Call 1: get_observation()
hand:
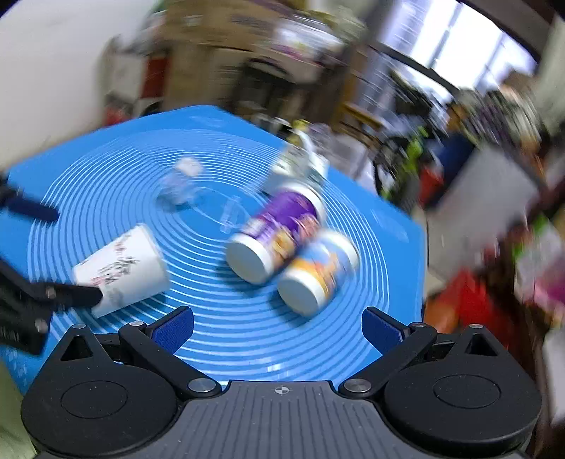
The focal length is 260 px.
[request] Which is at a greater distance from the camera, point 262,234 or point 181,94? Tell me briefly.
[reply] Point 181,94, by depth.
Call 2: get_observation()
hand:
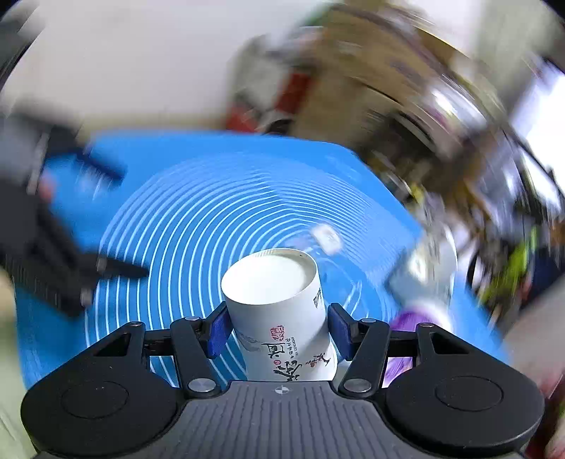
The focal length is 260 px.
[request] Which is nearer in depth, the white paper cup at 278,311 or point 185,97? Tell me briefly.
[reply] That's the white paper cup at 278,311.
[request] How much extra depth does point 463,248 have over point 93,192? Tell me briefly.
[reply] By about 1.315 m.
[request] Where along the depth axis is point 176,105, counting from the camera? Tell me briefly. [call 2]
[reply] Around 1.015 m.
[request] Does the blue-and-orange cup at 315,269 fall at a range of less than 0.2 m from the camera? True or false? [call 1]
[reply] false
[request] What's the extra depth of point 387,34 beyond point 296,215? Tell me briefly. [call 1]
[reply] Roughly 1.389 m farther from the camera.
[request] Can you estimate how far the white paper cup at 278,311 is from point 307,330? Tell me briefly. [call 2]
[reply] That's roughly 0.019 m.
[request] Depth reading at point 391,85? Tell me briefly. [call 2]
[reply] It's about 0.669 m away.
